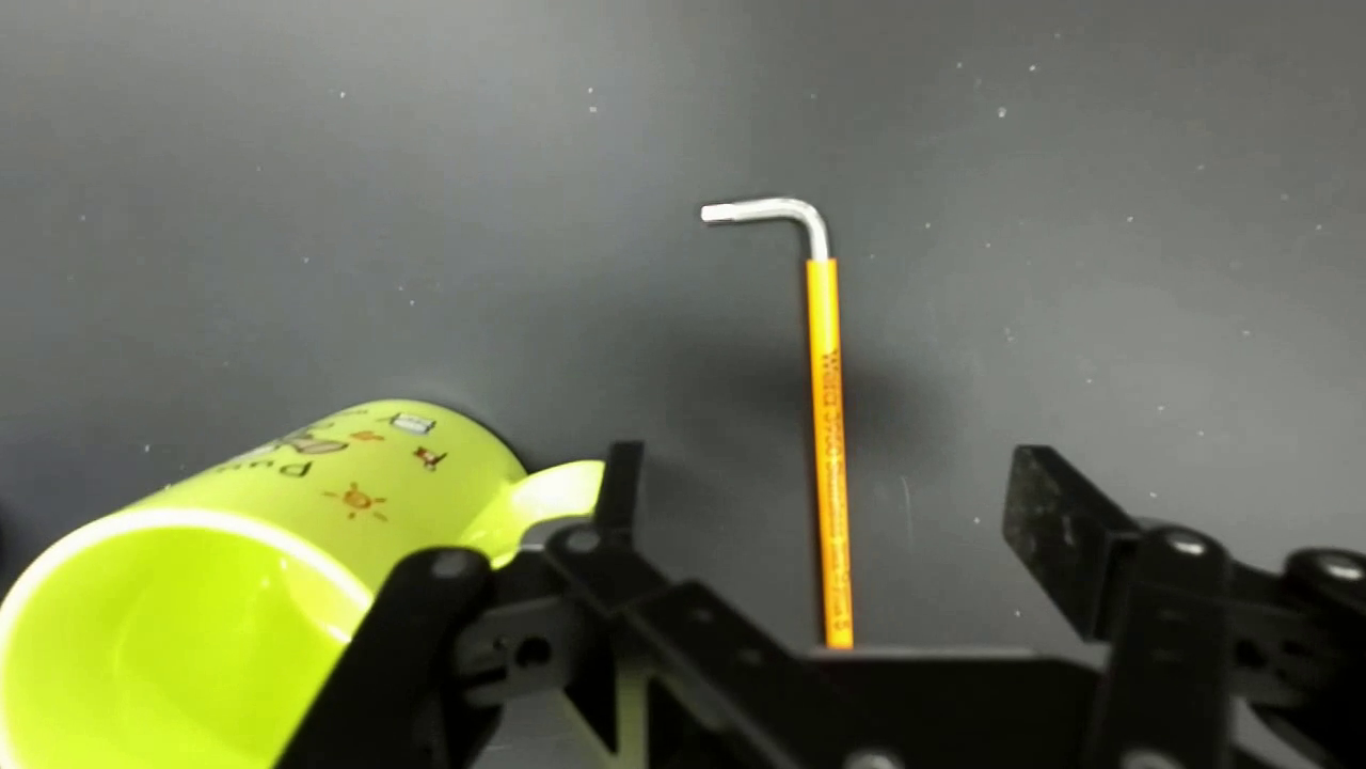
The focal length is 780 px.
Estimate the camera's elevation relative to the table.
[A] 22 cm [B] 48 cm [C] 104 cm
A
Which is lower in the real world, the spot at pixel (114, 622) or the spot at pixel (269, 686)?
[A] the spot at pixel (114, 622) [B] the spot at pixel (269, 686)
B
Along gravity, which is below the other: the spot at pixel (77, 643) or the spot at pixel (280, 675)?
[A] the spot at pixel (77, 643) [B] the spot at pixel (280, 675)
B
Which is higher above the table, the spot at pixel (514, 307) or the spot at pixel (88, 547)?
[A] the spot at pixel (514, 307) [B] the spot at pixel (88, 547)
B
